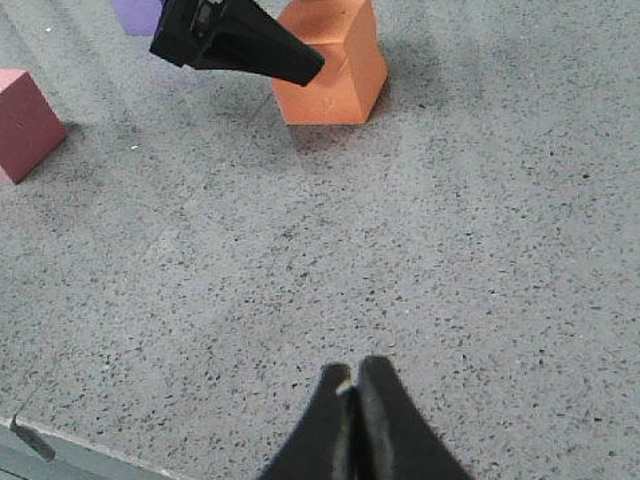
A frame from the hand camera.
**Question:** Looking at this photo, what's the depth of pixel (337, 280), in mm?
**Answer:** 347

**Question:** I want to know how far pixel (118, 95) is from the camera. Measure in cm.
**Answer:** 55.5

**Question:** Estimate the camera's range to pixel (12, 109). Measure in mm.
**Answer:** 484

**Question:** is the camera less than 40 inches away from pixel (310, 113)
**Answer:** Yep

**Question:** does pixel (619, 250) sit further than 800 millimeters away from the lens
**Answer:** Nope

